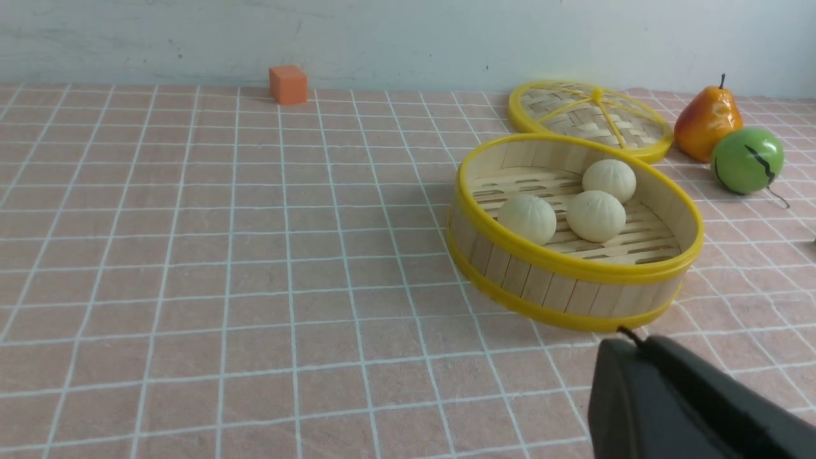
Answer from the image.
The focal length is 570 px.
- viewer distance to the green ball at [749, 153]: 25 in
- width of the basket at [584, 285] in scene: 8 in
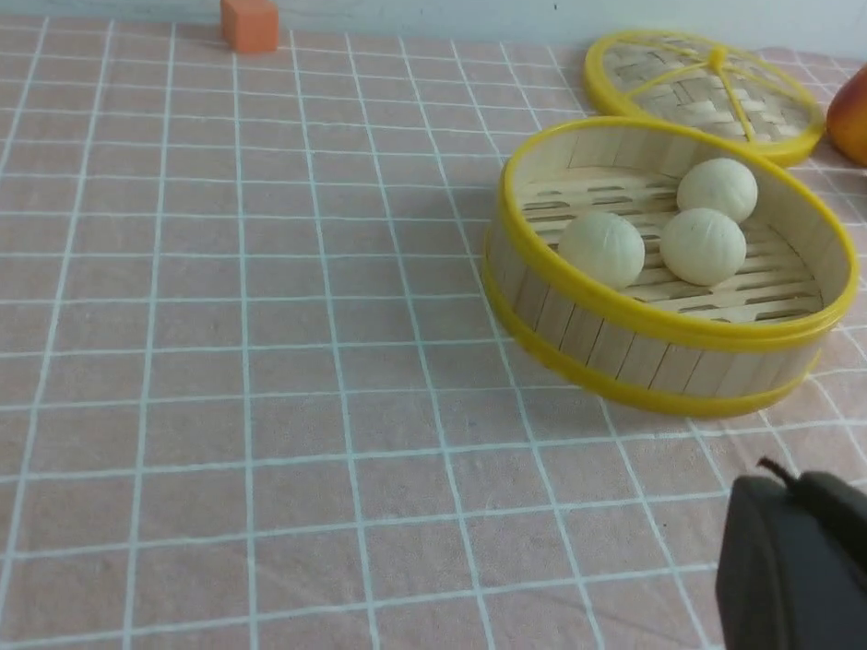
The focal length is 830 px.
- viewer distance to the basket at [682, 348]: 17 in
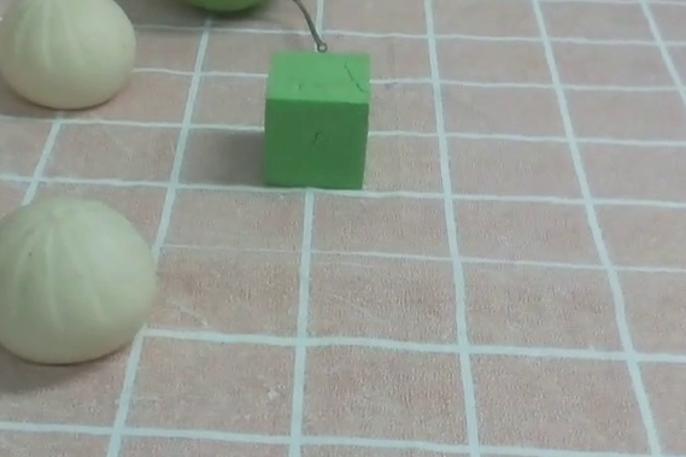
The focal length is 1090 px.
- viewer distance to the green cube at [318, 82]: 15 in
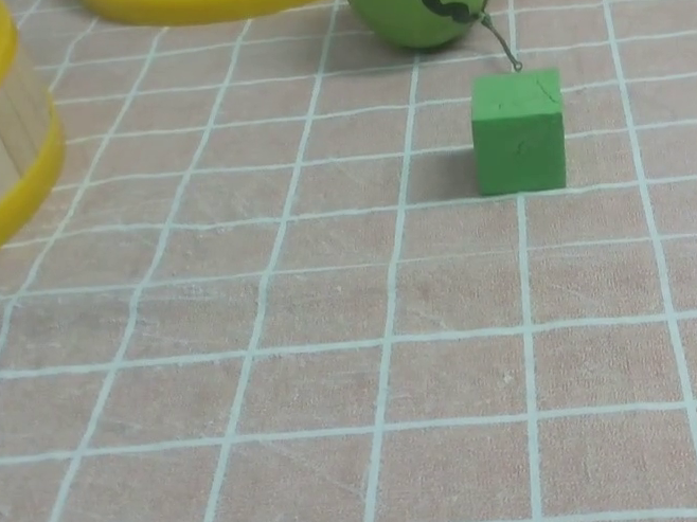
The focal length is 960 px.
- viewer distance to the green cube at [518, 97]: 15 in
